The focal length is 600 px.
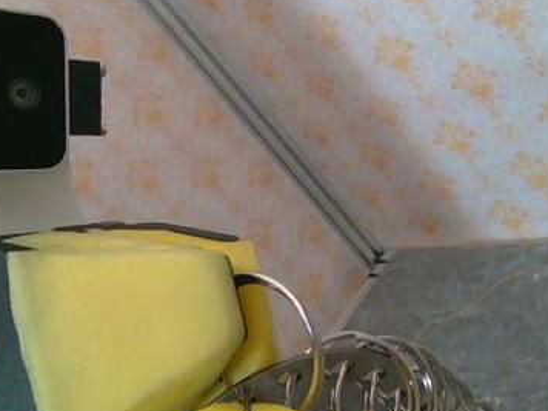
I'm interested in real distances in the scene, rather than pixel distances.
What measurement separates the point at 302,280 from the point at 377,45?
407 mm

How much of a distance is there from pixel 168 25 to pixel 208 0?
0.079 metres

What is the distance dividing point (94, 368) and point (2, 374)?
23mm

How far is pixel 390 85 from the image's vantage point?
2.335 ft

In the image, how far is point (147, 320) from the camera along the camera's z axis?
9.1 cm

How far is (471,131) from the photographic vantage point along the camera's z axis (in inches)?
26.86

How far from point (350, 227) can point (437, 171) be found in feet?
0.762

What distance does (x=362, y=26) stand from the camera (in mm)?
670

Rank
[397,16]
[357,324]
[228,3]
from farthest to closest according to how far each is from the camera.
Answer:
1. [357,324]
2. [228,3]
3. [397,16]

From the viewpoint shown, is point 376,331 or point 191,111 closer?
point 376,331

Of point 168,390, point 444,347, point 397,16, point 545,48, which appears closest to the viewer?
point 168,390

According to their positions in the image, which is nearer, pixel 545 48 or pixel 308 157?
pixel 545 48

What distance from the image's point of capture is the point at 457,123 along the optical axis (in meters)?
0.688

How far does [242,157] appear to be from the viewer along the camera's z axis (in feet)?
2.974

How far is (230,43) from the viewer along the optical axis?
33.15 inches

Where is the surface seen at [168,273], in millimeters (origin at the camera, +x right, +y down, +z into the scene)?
(-16, 11, 93)

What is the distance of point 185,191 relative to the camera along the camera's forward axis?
85.6 cm

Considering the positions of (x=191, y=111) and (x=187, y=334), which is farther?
(x=191, y=111)

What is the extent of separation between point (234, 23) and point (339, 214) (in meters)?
0.341

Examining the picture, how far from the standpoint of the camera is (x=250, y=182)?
2.985 feet

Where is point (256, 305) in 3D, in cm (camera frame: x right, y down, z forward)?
(-0.3, 1.6, 9.6)

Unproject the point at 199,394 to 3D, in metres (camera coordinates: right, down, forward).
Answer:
(-0.012, 0.029, 0.092)

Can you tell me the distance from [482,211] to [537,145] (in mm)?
149
